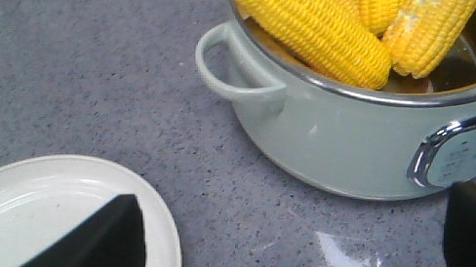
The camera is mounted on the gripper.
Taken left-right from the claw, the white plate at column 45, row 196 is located 18.7 centimeters left.
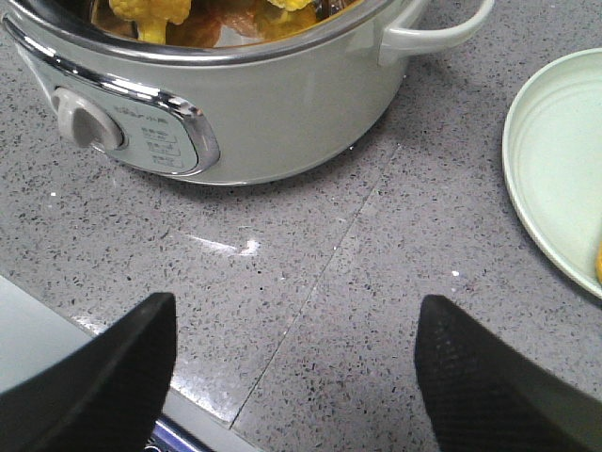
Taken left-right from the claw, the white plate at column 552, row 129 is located 18.3 centimeters right.
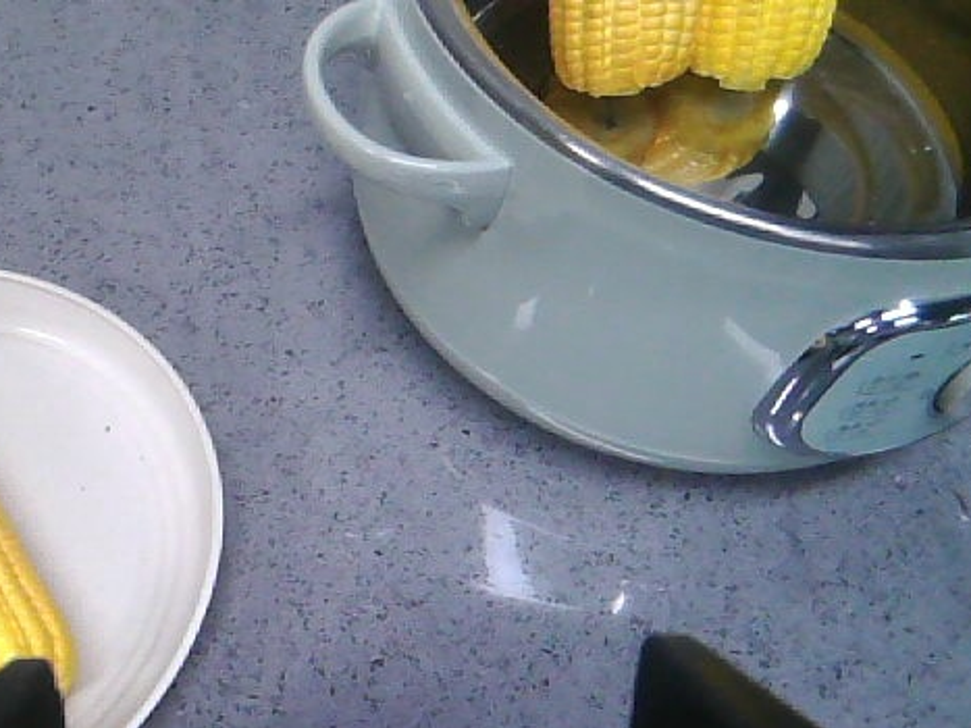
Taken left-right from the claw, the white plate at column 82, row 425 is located 8.9 centimeters left.
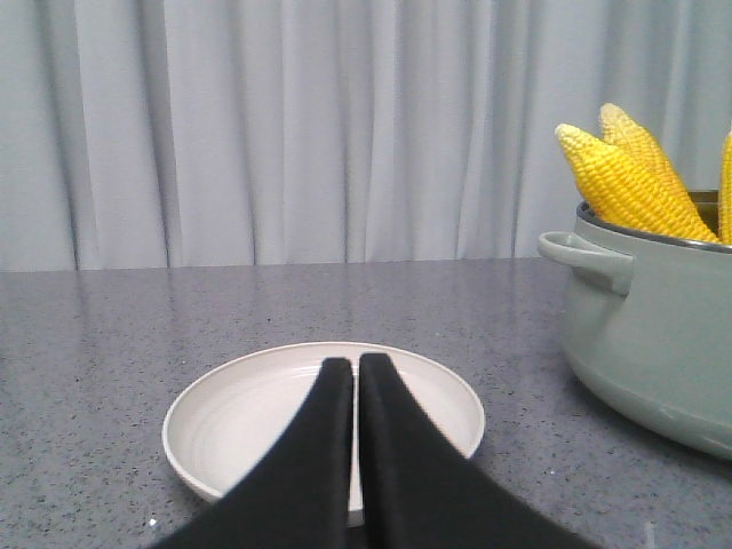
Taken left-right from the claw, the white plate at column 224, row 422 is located 8.4 centimeters left.
